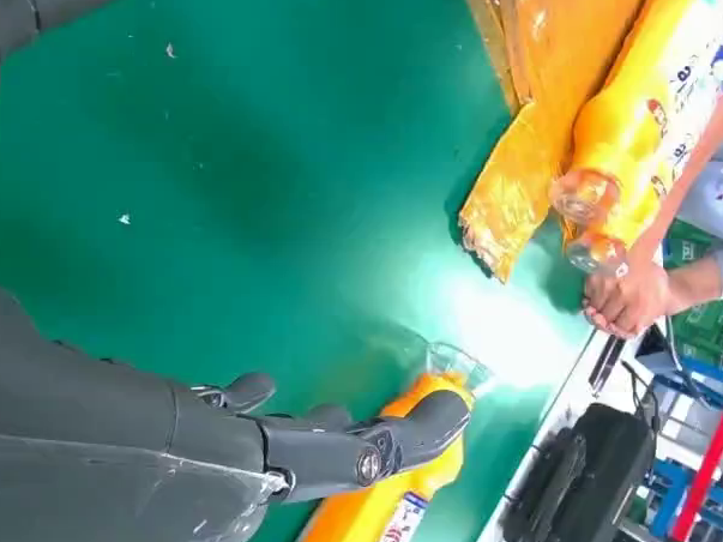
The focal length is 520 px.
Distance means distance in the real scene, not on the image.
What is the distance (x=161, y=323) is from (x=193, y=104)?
109 mm

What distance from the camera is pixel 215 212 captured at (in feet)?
0.865

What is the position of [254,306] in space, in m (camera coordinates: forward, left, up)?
(0.299, 0.062, -0.021)

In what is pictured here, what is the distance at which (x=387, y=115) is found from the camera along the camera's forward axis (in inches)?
13.12

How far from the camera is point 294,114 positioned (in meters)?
0.281

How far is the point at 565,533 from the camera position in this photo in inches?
29.98

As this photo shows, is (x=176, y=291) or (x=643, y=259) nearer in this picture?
(x=176, y=291)

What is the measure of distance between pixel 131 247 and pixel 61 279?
0.107ft

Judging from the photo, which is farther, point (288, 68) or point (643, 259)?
point (643, 259)

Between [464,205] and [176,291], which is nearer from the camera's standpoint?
[176,291]

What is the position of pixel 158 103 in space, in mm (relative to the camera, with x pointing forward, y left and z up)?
(227, 90, 74)

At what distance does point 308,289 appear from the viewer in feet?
1.075

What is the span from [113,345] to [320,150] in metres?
0.154

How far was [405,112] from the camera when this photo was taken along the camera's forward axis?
1.130ft

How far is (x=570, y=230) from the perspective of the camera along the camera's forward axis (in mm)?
589

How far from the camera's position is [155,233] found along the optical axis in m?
0.243

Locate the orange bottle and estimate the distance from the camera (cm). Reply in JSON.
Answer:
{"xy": [380, 517], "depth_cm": 36.4}

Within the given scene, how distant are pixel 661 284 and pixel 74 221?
27.24 inches
